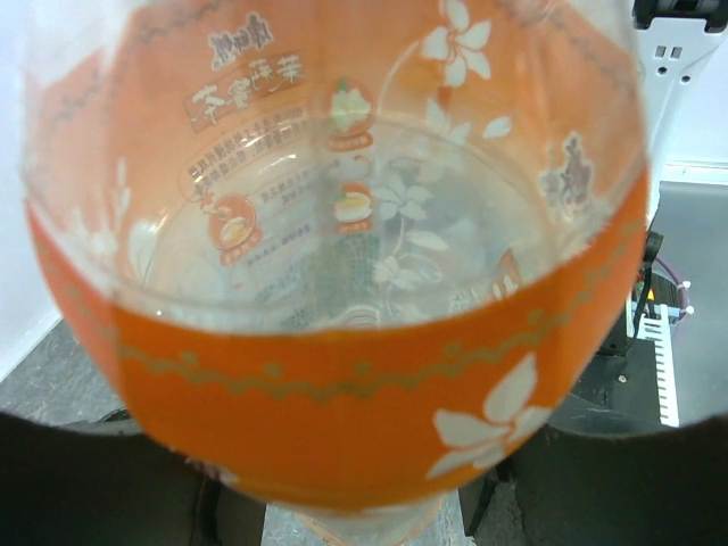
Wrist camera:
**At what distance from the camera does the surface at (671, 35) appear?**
approx. 0.32m

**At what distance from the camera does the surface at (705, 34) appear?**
approx. 0.31m

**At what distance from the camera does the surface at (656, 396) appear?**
approx. 0.47m

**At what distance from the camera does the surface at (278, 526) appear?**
approx. 0.44m

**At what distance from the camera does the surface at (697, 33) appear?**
approx. 0.32m

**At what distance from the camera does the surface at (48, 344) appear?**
approx. 0.66m

